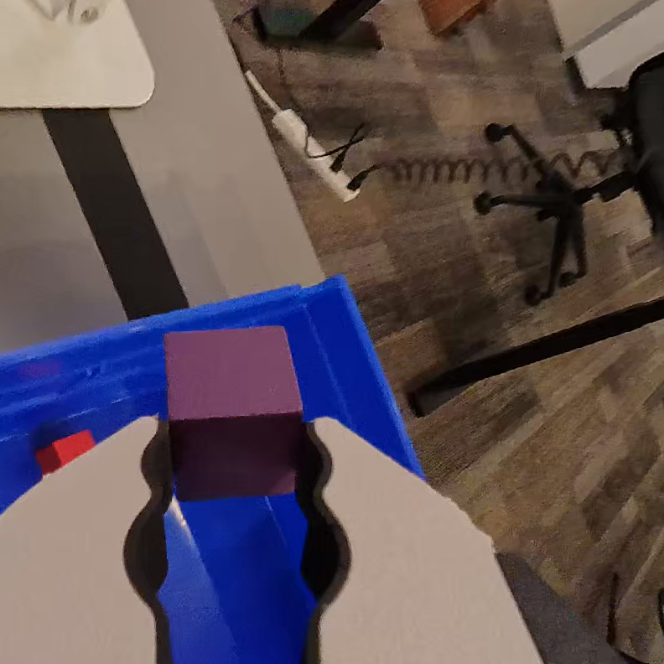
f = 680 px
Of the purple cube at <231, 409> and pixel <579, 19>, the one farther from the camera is pixel <579, 19>.
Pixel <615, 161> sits 4.04m from the camera.
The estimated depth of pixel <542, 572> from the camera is 2.15m.
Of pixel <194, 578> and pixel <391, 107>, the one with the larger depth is pixel <391, 107>.
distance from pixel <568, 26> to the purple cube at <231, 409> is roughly 4.09m
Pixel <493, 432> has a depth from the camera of 2.19m.
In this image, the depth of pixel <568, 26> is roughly 3.82m.
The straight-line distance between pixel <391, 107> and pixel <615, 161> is 2.11m.
